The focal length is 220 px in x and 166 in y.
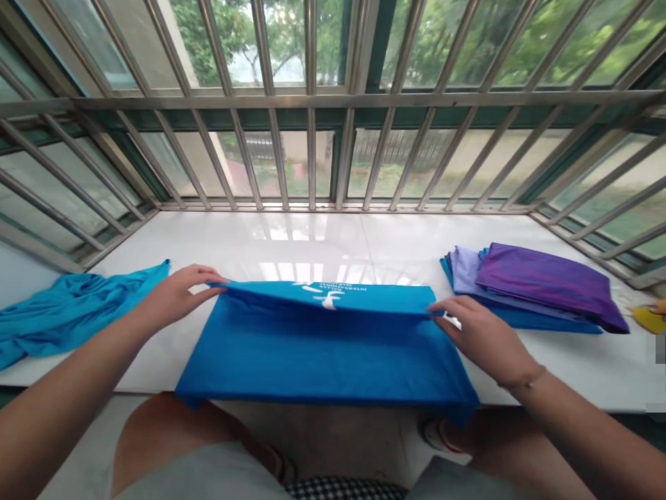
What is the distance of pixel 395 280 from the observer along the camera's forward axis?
112.0 centimetres

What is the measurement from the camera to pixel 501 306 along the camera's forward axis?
526 mm

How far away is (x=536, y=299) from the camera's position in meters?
0.474

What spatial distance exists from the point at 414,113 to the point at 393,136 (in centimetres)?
16.8

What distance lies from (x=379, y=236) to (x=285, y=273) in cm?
64.1

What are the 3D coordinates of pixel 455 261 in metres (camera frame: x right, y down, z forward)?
(0.305, 0.037, 0.580)

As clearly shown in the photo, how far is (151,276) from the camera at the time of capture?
51.4 centimetres

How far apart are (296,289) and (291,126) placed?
0.592m

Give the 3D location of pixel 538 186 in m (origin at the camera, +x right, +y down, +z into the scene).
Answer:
(0.719, -0.298, 0.828)

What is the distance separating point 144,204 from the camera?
768 millimetres

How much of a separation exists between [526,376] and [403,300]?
21.1 cm

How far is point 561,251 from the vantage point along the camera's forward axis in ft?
2.480

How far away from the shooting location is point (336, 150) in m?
0.681

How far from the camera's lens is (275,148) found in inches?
23.36

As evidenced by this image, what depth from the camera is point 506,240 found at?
36.15 inches

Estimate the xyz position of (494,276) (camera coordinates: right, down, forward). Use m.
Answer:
(0.331, 0.072, 0.489)
